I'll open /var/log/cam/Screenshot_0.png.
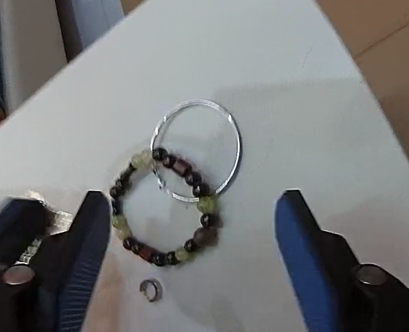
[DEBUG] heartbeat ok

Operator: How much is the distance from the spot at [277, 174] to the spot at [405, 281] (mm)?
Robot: About 75 mm, straight-line.
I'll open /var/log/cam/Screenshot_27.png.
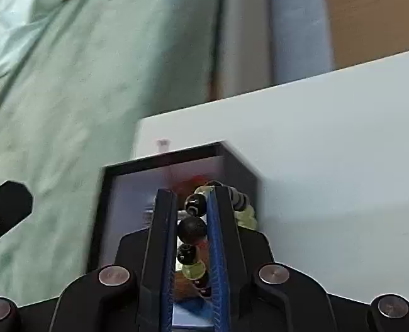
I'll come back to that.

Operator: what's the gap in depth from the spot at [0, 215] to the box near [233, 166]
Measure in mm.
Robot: The box near [233, 166] sits 91 mm further back.
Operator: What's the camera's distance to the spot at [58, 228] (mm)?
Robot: That's 382 mm.
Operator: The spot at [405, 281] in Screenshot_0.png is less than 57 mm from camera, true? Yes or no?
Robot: no
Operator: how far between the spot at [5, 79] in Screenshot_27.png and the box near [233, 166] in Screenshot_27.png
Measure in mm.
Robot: Best guess: 568 mm.
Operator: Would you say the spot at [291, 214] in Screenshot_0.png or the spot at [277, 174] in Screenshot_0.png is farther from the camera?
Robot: My answer is the spot at [277, 174] in Screenshot_0.png.
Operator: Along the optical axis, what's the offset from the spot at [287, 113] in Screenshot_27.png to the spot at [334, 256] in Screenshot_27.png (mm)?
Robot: That's about -63 mm.
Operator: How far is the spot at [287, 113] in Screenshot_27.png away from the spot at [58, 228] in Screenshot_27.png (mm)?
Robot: 256 mm
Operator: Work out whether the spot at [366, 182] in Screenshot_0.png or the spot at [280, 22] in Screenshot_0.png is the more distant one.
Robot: That's the spot at [280, 22] in Screenshot_0.png.
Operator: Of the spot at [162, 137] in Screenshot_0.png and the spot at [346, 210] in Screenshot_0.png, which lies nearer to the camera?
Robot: The spot at [346, 210] in Screenshot_0.png is nearer the lens.
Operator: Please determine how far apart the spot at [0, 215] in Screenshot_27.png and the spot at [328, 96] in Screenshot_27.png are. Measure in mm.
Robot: It comes to 232 mm.
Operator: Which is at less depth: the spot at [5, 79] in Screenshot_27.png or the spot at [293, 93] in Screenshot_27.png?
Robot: The spot at [293, 93] in Screenshot_27.png, it seems.
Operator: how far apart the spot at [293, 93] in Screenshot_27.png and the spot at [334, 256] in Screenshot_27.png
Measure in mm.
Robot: I'd say 132 mm.
